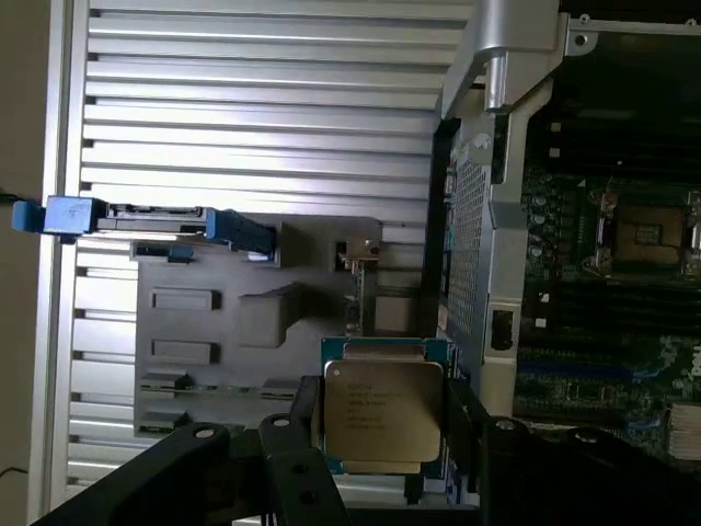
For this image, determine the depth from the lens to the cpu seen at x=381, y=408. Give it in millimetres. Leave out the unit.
140
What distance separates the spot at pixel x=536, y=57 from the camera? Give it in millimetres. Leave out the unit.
211
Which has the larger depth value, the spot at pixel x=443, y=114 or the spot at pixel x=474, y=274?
spot at pixel x=443, y=114
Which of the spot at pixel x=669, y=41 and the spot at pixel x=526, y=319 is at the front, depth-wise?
spot at pixel x=669, y=41
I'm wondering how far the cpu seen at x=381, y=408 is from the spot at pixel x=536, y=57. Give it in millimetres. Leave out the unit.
185
